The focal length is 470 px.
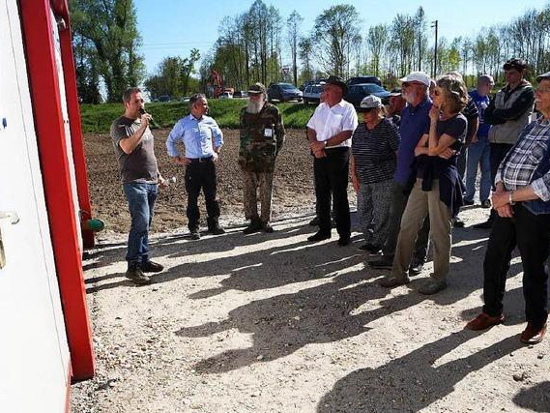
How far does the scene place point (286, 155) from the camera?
14823mm

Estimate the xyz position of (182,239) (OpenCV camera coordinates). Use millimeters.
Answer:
(-1296, 459, 6538)

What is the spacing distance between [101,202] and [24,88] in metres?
6.57

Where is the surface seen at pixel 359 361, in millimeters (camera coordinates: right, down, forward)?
(601, 1104, 3310)

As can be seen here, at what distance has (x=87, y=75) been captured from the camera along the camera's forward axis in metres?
46.7

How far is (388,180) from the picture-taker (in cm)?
531

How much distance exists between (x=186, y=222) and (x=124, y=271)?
2.29 metres

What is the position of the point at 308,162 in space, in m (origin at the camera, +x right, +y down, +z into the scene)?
(0.97, -1.27, 13.32)

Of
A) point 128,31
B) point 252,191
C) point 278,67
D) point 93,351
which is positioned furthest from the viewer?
point 278,67

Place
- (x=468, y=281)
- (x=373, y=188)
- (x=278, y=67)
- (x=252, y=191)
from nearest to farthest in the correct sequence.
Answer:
(x=468, y=281) → (x=373, y=188) → (x=252, y=191) → (x=278, y=67)

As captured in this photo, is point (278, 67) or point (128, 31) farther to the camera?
point (278, 67)

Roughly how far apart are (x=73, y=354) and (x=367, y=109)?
3697 millimetres

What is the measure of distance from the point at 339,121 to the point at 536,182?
2973mm

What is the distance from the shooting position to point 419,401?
9.30 feet

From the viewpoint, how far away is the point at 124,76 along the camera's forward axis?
47.4m

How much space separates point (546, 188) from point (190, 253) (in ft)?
13.4

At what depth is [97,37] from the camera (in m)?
47.2

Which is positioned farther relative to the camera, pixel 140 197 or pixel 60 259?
pixel 140 197

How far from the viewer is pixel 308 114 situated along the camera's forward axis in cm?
2787

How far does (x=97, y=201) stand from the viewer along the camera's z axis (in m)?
8.87

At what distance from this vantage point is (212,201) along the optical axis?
6693 mm

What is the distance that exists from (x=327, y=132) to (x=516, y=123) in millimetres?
2334

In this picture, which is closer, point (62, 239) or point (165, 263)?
point (62, 239)
